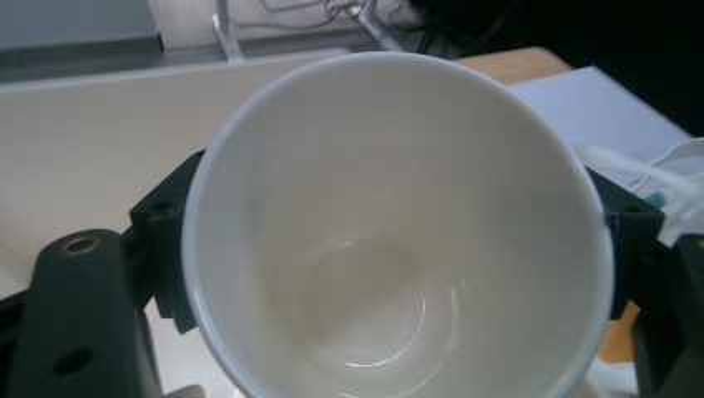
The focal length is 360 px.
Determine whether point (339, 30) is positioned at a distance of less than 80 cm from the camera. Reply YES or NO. NO
